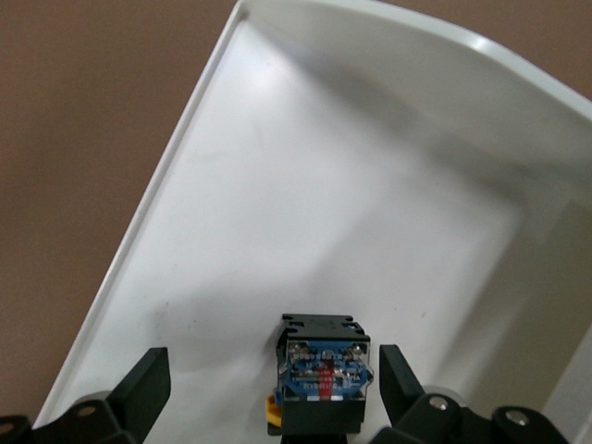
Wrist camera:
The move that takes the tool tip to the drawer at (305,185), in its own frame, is 0.6 inches right, 3.0 inches up and 0.0 inches back.
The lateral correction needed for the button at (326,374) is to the right.
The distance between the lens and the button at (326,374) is 5.4 inches.
